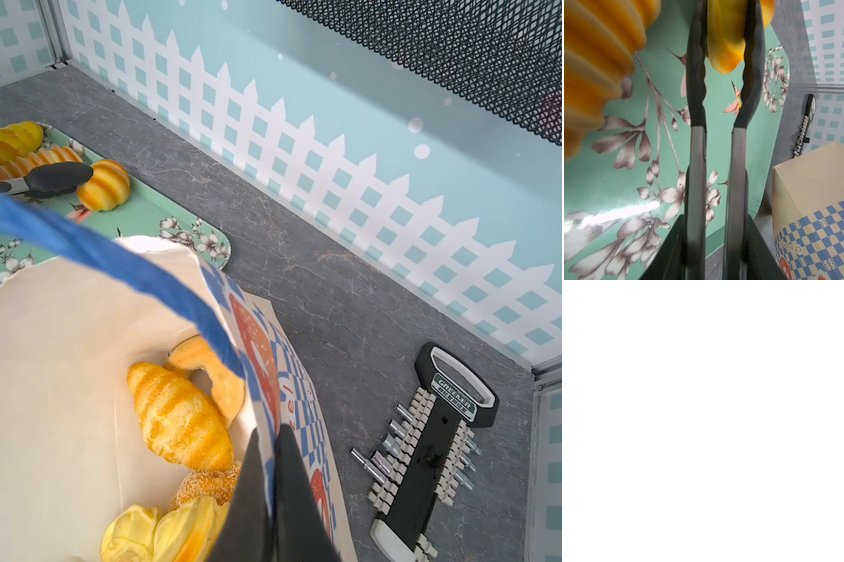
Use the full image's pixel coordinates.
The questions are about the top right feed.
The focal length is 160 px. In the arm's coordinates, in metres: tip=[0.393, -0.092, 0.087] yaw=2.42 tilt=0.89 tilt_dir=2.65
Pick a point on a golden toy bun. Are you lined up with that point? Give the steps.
Golden toy bun: at (725, 36)
Going straight down, the gripper lands at: (650, 182)
Error right in the image ≈ 0.040 m
Error up in the image ≈ 0.106 m
Image right, in the arm's axes = (cos(yaw), sin(yaw)) = (cos(2.42), sin(2.42)) = (-0.751, 0.661)
Image up, in the arm's axes = (-sin(yaw), cos(yaw)) = (-0.661, -0.751)
Move = error right × image right + error up × image up = 0.040 × (-0.751, 0.661) + 0.106 × (-0.661, -0.751) = (-0.100, -0.053) m
Target = tip + move = (0.393, -0.092) + (-0.100, -0.053) = (0.293, -0.145) m
Distance to move = √((-0.100)² + (-0.053)²) = 0.113 m
Lined up (within 0.02 m)? 0.113 ≥ 0.02, so no
